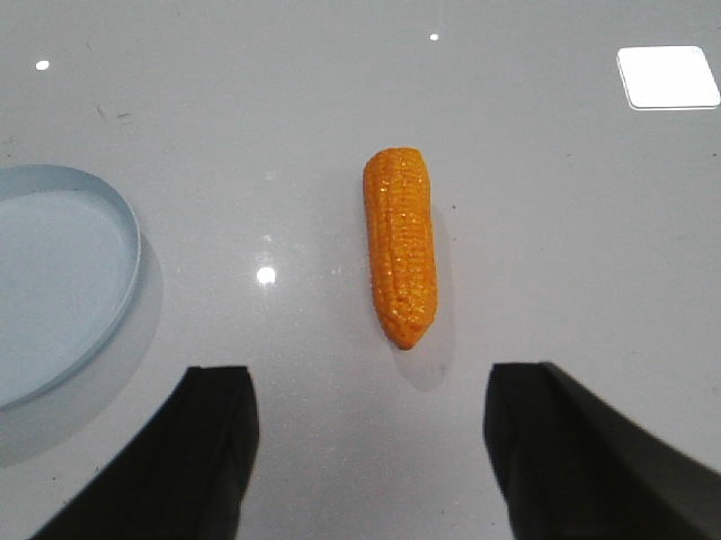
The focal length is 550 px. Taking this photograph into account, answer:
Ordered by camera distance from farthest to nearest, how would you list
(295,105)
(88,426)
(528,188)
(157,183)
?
(295,105)
(157,183)
(528,188)
(88,426)

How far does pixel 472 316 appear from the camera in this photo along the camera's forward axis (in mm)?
340

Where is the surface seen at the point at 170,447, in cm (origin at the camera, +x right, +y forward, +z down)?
(-2.9, 8.6, 2.9)

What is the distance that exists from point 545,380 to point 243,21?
49.2cm

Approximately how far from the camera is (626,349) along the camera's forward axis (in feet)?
1.058

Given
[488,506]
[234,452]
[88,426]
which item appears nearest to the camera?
[234,452]

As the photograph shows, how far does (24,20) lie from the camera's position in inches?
21.15

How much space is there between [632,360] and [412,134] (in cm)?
21.7

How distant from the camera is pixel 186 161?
425 mm

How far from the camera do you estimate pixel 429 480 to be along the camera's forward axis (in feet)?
0.959

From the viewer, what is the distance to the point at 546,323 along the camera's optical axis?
334 mm

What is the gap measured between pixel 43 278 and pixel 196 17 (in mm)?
284

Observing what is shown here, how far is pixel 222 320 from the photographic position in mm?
351

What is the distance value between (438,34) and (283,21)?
141 mm

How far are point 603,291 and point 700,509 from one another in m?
0.297

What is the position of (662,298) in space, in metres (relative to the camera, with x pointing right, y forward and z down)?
(0.185, 0.337, 0.025)

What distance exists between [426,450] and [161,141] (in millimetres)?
306

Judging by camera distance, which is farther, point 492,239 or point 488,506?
point 492,239

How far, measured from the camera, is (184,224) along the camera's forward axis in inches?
15.48

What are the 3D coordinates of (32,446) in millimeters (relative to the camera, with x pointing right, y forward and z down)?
(-184, 317, 107)

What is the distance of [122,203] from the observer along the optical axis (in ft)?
1.290

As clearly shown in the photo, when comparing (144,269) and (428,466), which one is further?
(144,269)

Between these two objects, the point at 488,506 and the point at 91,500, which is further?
the point at 488,506
